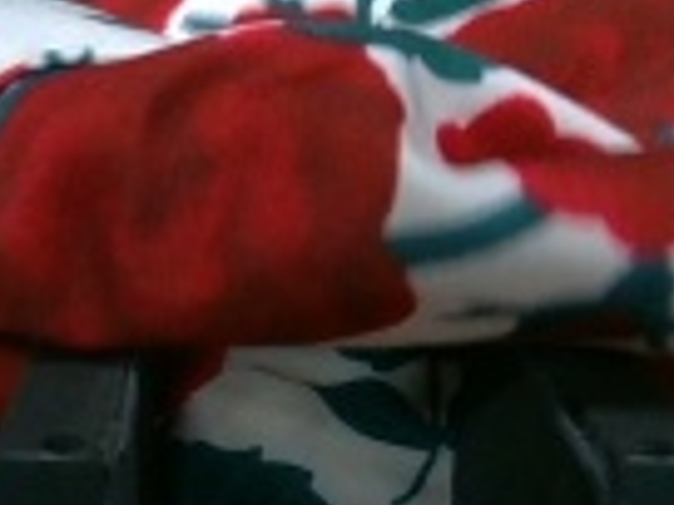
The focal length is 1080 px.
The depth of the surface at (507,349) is 8.9 cm.
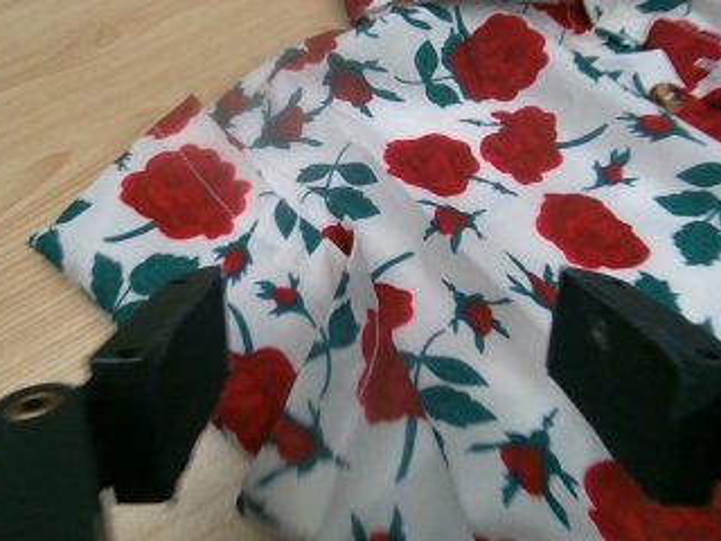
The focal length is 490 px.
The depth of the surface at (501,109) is 18.0 cm.
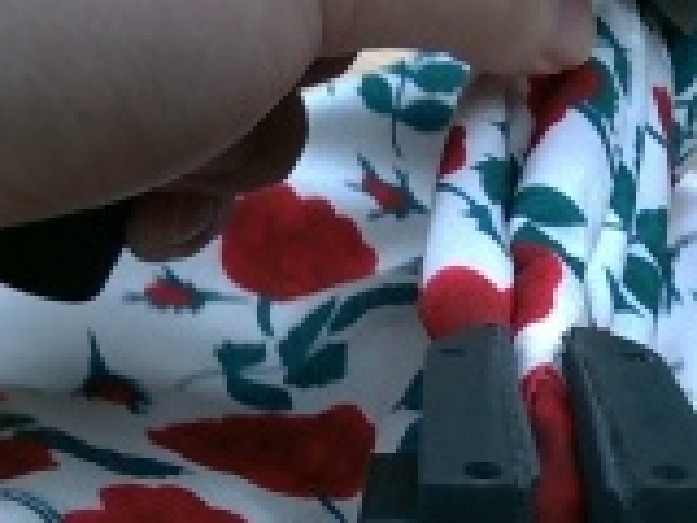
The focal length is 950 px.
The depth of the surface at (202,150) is 9.4 cm.
